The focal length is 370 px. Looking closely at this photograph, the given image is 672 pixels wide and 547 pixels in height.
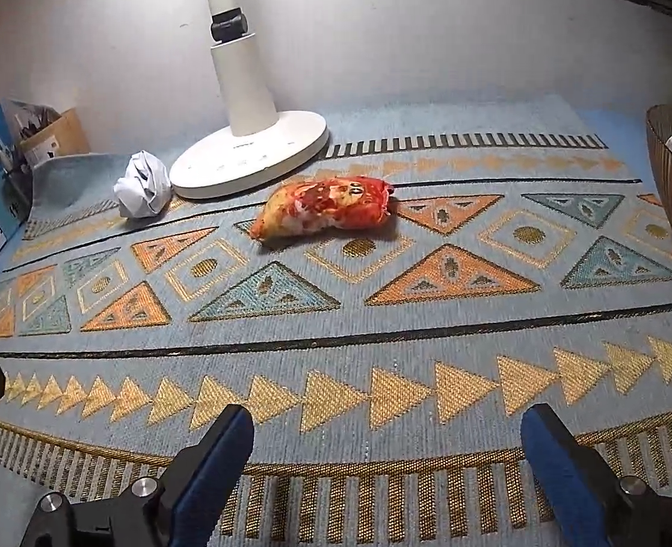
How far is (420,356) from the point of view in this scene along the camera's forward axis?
0.490ft

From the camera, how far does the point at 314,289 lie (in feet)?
0.628

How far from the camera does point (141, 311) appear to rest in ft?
0.688

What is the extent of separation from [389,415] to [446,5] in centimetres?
38.1

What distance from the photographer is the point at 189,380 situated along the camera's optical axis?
0.539 feet

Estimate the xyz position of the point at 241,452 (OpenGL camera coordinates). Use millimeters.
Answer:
(-29, -50, -96)

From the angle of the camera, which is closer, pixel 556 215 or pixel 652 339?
pixel 652 339

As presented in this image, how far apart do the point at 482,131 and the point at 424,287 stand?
8.08 inches

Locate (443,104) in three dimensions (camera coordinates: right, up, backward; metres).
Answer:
(0.109, 0.183, -0.357)

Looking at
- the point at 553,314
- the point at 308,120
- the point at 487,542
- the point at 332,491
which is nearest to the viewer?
the point at 487,542

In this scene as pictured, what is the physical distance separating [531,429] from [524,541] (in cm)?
4.2

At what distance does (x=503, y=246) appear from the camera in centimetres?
18.9

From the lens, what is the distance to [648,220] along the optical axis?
183mm

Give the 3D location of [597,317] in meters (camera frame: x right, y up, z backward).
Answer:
(0.122, -0.018, -0.142)

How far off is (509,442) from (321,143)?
270 mm

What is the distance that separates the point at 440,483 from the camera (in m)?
0.109

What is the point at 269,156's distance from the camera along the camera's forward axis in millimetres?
290

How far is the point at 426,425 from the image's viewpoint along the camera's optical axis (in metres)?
0.127

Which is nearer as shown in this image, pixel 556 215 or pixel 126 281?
pixel 556 215

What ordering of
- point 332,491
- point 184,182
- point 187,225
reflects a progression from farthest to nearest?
point 184,182
point 187,225
point 332,491

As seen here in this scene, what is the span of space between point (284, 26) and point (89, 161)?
29.3 cm

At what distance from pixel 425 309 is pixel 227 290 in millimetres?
110

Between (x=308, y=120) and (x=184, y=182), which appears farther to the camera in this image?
(x=308, y=120)
